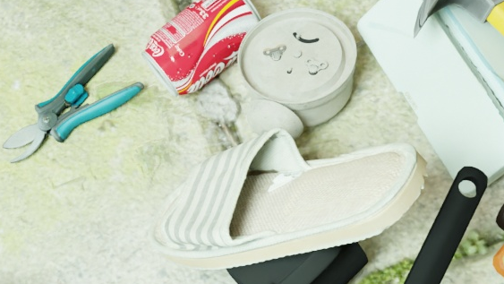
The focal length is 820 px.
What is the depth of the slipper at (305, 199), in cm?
63.6
